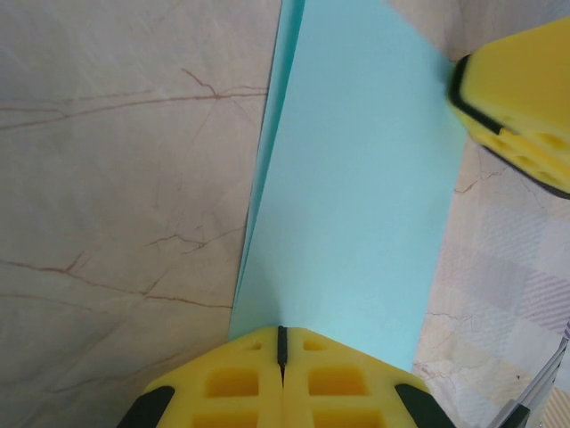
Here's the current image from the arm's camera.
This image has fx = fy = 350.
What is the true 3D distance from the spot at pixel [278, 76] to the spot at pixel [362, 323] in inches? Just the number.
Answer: 3.4
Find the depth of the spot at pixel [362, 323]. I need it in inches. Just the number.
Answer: 4.7
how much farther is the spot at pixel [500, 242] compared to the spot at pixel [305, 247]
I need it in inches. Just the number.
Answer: 4.2
